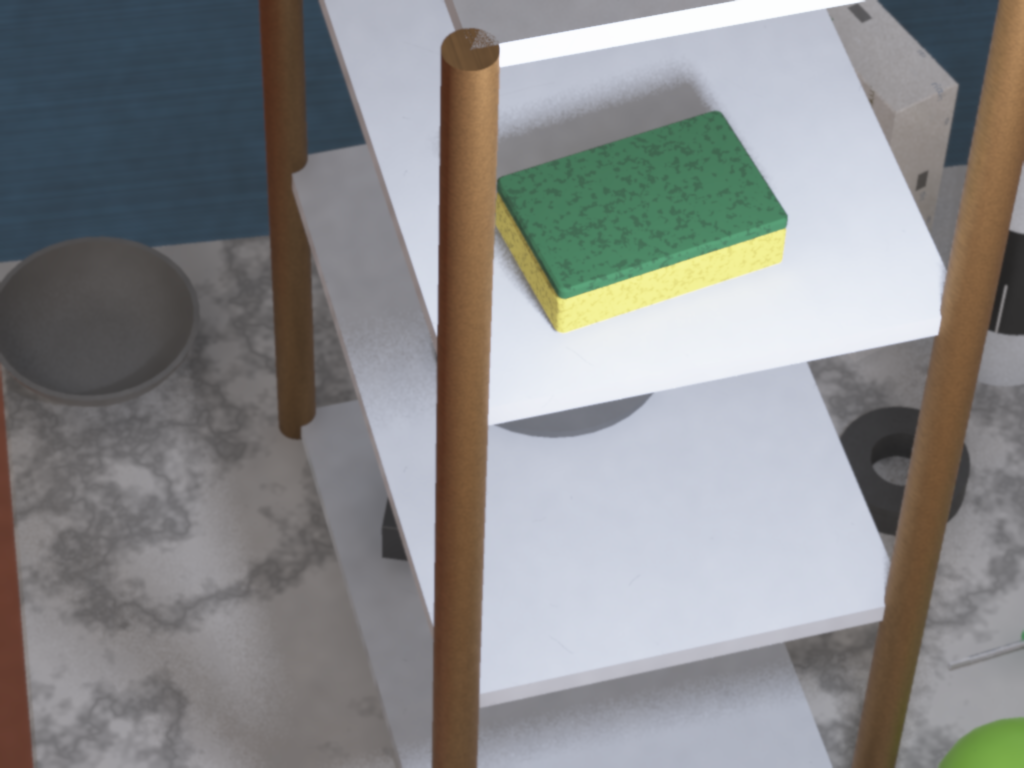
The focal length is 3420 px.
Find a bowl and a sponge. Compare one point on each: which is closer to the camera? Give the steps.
Bowl: pixel (96, 321), depth ≈ 171.0 cm
Sponge: pixel (640, 221), depth ≈ 123.0 cm
Comparison: 123.0 < 171.0
Closer to the camera: sponge
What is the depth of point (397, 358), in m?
1.457
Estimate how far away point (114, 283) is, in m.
1.717
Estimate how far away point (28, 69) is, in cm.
202.2
